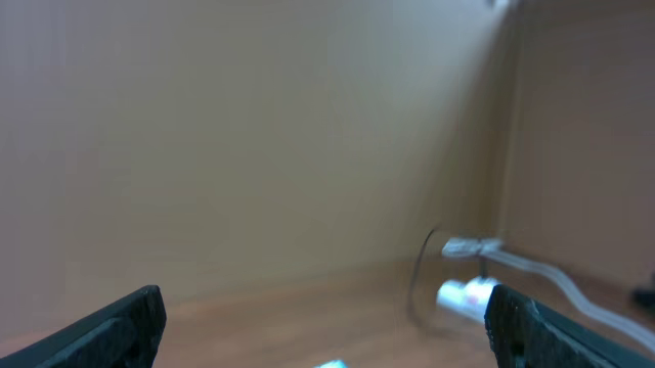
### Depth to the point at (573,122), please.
34 inches

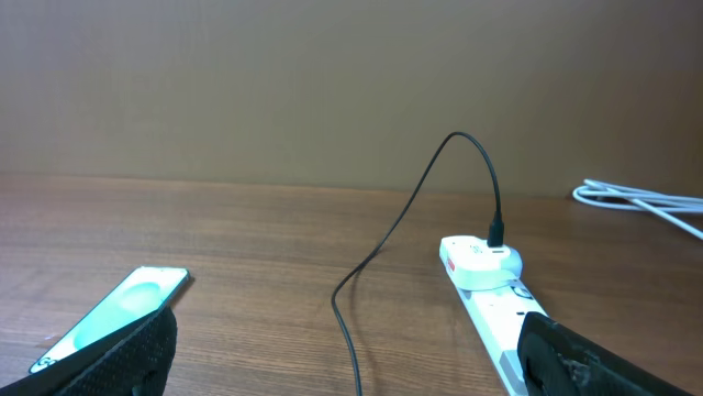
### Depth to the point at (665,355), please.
12 inches

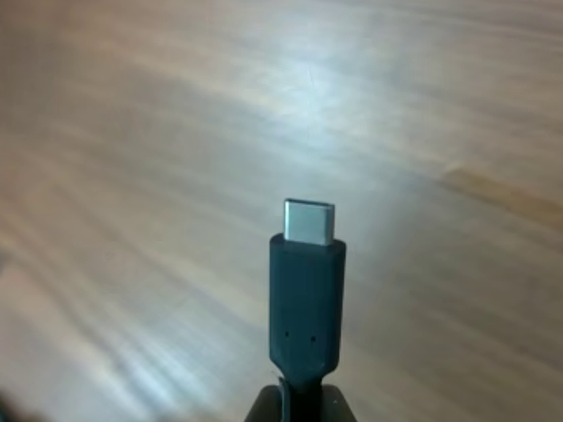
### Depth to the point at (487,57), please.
13 inches

